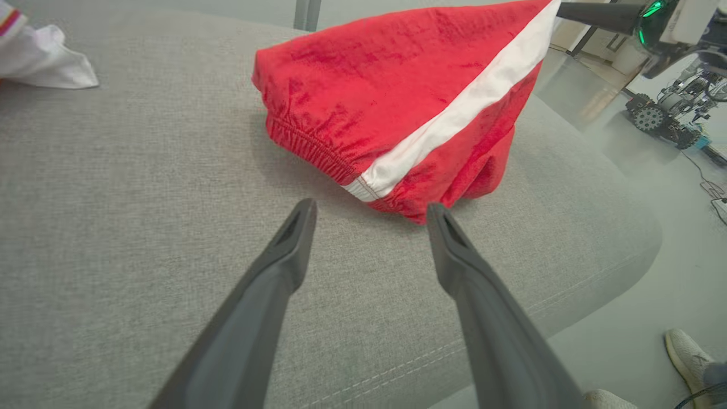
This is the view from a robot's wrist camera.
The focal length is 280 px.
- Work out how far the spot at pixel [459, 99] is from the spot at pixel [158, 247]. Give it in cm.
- 21.8 cm
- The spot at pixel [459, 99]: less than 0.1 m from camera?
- No
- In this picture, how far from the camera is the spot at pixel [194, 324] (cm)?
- 13.9 cm
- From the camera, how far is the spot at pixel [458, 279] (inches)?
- 3.1 in
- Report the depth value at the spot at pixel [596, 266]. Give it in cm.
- 29.0 cm
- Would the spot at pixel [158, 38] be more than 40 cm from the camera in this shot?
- No
